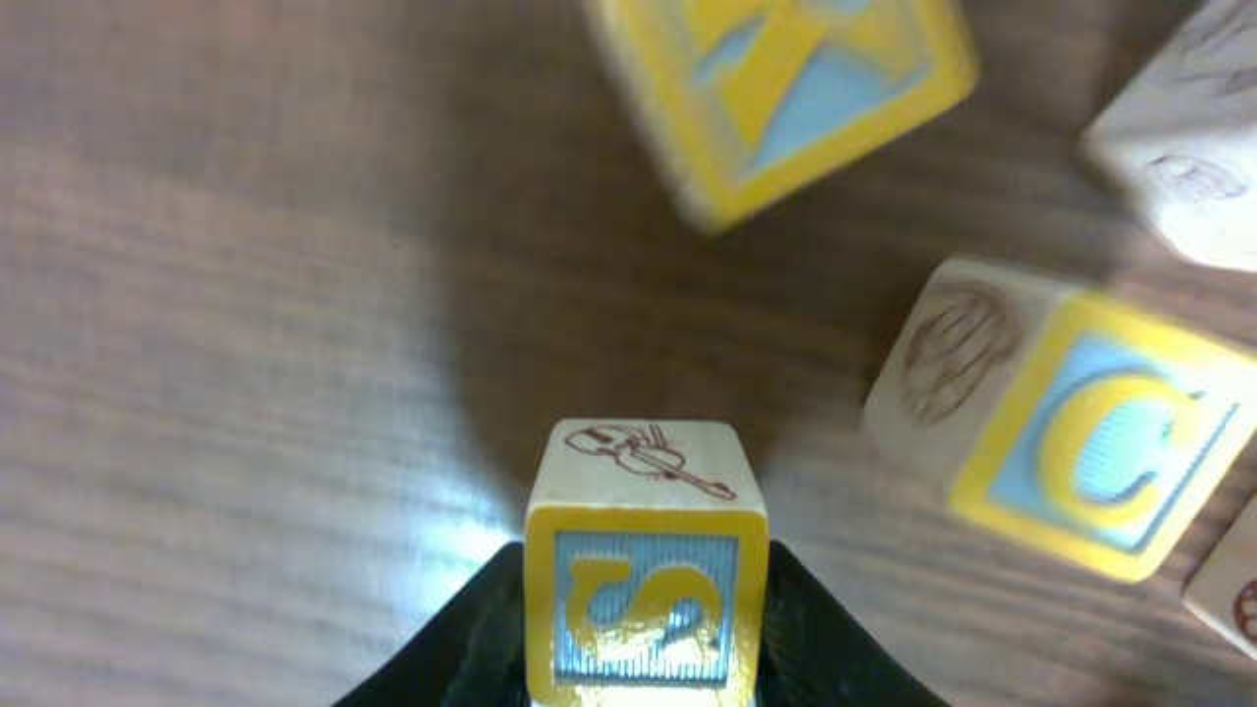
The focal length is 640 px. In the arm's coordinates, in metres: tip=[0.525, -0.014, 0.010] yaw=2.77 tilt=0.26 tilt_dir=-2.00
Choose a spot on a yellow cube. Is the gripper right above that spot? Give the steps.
Yellow cube: pixel (778, 85)
Where the gripper would land: (626, 579)
Offset right in the picture ≈ 0.015 m
Offset up in the picture ≈ 0.066 m
Picture right, in the arm's axes = (cos(yaw), sin(yaw)) = (cos(2.77), sin(2.77)) = (-0.932, 0.363)
Picture up, in the arm's axes = (-sin(yaw), cos(yaw)) = (-0.363, -0.932)
Move = offset right × picture right + offset up × picture up = 0.015 × (-0.932, 0.363) + 0.066 × (-0.363, -0.932) = (-0.038, -0.056) m
Goal = tip + move = (0.525, -0.014) + (-0.038, -0.056) = (0.487, -0.070) m
Distance to move = √((-0.038)² + (-0.056)²) = 0.068 m
Lined up (within 0.02 m)? 0.068 ≥ 0.02, so no
